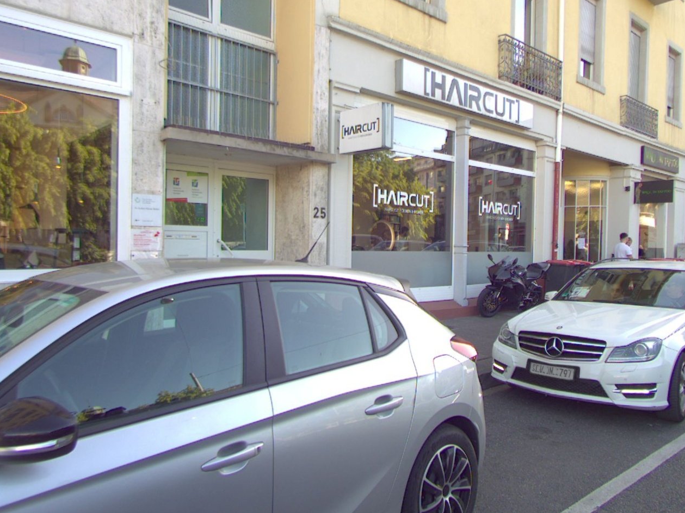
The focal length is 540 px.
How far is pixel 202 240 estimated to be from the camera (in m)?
7.53

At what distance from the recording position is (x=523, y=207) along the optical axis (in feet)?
39.8

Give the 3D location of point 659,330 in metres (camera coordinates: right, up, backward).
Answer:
(2.82, -0.63, -4.84)

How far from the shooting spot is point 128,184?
6025mm

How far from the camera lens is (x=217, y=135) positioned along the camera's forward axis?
6.44 metres

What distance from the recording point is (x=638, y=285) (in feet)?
24.9

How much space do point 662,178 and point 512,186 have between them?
562 cm

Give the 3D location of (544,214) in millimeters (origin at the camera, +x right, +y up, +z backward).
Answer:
(4506, 901, -12095)

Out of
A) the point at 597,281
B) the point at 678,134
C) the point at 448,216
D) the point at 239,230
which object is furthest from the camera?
the point at 678,134

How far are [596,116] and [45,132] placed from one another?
39.6 feet

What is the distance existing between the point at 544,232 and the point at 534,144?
6.24ft

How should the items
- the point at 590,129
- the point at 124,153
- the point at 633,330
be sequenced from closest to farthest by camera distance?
the point at 633,330
the point at 124,153
the point at 590,129

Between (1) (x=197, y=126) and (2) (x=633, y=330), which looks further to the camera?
(1) (x=197, y=126)

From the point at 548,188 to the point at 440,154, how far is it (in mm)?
3584

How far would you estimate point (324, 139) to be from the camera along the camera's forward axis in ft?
25.6

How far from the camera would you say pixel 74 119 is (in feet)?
25.9

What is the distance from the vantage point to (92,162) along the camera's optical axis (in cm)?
730

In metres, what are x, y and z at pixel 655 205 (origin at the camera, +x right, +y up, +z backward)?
(10.40, 1.66, -18.00)

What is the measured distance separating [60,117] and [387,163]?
9.46m

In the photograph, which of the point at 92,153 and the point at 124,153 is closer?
the point at 124,153

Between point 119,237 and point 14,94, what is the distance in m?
2.04

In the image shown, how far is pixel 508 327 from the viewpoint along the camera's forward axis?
5.79 m

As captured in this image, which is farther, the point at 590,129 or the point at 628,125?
the point at 628,125
